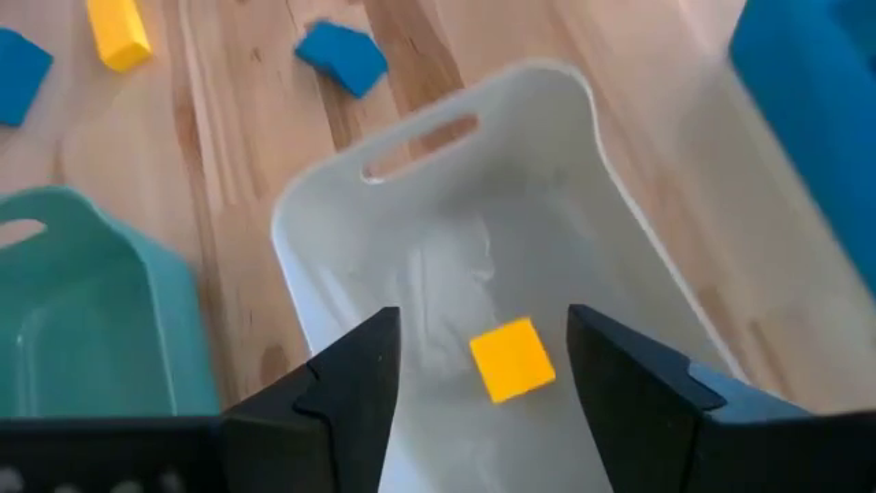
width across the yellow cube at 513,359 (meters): 0.031
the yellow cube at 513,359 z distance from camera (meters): 0.203
